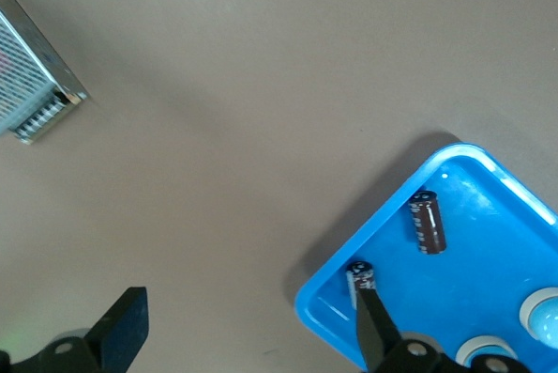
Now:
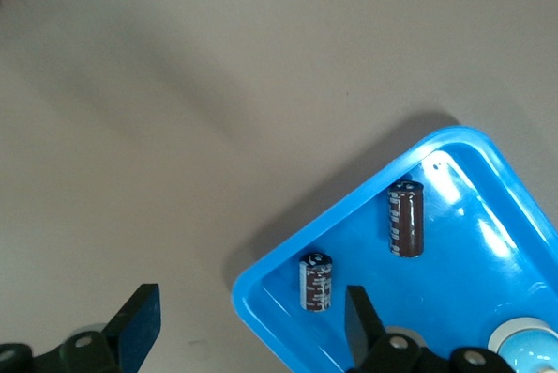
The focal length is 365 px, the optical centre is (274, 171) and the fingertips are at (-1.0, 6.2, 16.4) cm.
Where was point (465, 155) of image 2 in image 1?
[467, 164]
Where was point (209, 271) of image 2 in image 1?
[272, 291]
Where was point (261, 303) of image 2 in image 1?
[320, 311]
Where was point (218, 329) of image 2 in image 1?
[287, 338]
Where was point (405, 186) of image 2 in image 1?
[422, 196]
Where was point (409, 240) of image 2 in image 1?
[433, 240]
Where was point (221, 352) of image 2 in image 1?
[293, 358]
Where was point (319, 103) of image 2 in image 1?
[339, 141]
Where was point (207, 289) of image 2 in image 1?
[272, 306]
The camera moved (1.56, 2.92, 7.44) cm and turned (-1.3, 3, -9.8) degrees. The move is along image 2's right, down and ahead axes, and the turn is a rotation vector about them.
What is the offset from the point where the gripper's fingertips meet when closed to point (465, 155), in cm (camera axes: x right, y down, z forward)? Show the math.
Match in image 1: (467, 164)
Lens distortion: small
Corrected for the turn = (467, 164) rotated by (1.3, -3, 9.8) degrees = (442, 187)
Parallax in y = 187 - 155 = 32 px
Pixels from centre = 187 - 171 = 16 px
Depth = (focal length * move down - pixels from centre * move ahead) / parallax = (365 * 2.92 - 16 * 7.44) / 32 = (1065.8 - 119.04) / 32 = 946.76 / 32 = 29.6 cm
Right of the camera ≈ 15.6 cm
Down from the camera ≈ -1.3 cm
Offset = (right, down, depth) - fingertips = (15.6, -1.3, 29.6) - (-1.0, 6.2, 16.4) = (16.6, -7.5, 13.2) cm
Between the fingers? no
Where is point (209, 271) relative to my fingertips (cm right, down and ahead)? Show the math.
Match in image 1: (272, 291)
Lens distortion: small
Corrected for the turn = (272, 291) rotated by (1.3, -3, 9.8) degrees = (233, 279)
Parallax in x = 233 - 209 = 24 px
Pixels from centre = 233 - 274 = -41 px
Depth = (focal length * move right - pixels from centre * move ahead) / parallax = (365 * 1.56 - (-41) * 7.44) / 24 = (569.4 - (-305.04)) / 24 = 874.44 / 24 = 36.4 cm
Right of the camera = (x - centre x) * depth / focal length = (209 - 274) * 36.4 / 365 = -6.5 cm
Down from the camera = (y - centre y) * depth / focal length = (271 - 171) * 36.4 / 365 = 10.0 cm
Offset = (right, down, depth) - fingertips = (-6.5, 10.0, 36.4) - (-1.0, 6.2, 16.4) = (-5.5, 3.8, 20.0) cm
Between the fingers? no
